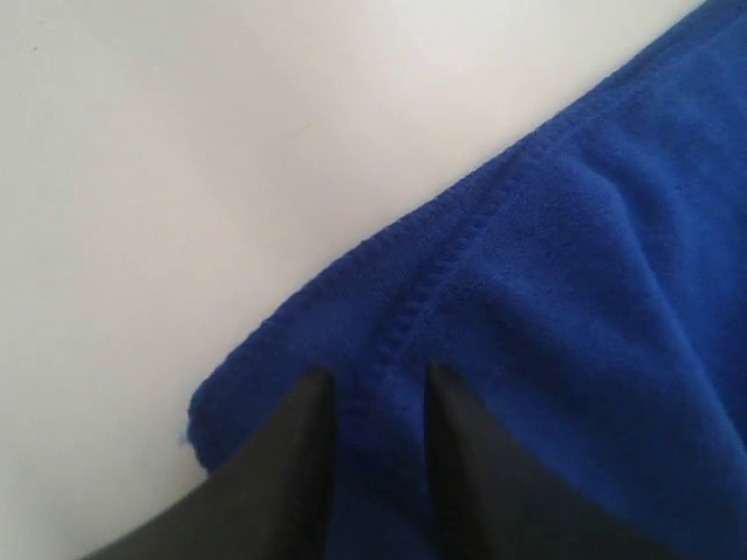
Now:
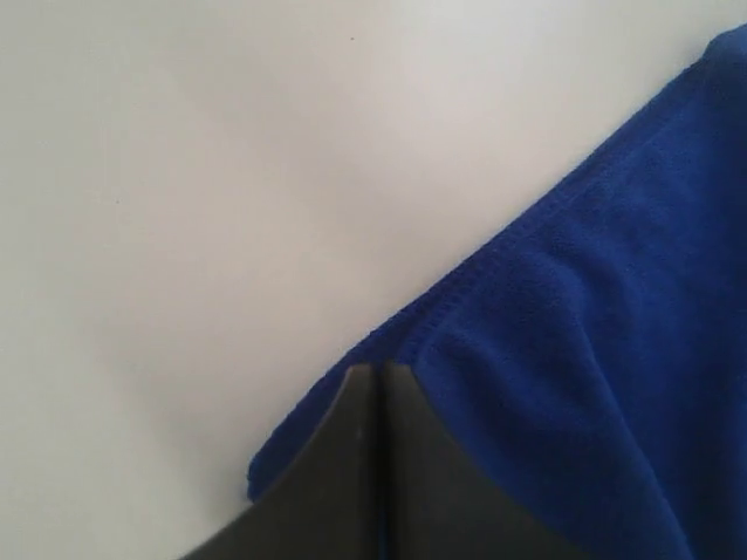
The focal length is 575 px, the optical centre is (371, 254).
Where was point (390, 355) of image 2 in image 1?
[386, 271]
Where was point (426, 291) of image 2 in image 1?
[433, 198]
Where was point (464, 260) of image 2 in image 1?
[482, 164]
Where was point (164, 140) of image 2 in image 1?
out of view
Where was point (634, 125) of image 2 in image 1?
[686, 27]
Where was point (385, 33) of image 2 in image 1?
out of view
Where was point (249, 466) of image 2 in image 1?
[192, 400]
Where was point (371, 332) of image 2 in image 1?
[362, 242]
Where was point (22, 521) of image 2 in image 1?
out of view
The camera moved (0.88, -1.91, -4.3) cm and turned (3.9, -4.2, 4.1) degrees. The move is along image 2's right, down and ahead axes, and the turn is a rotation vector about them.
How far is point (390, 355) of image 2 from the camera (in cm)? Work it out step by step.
In image 1: (386, 271)
Lens distortion: small
With the camera's turn undone = (386, 271) rotated by (-3.9, 4.2, -4.1) degrees = (431, 308)
Parallax in y = 308 - 355 = -47 px
Pixels from centre = 308 - 254 = 54 px
Depth = (focal length * move down - pixels from centre * move ahead) / parallax = (575 * (-1.91) - 54 * (-4.3)) / (-47) = (-1098.25 - (-232.2)) / (-47) = -866.05 / (-47) = 18.4 cm
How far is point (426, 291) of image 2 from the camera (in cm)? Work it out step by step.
In image 1: (433, 198)
Lens distortion: small
With the camera's turn undone = (433, 198) rotated by (-3.9, 4.2, -4.1) degrees = (473, 231)
Parallax in y = 231 - 291 = -60 px
Pixels from centre = 231 - 254 = -23 px
Depth = (focal length * move down - pixels from centre * move ahead) / parallax = (575 * (-1.91) - (-23) * (-4.3)) / (-60) = (-1098.25 - 98.9) / (-60) = -1197.15 / (-60) = 20.0 cm
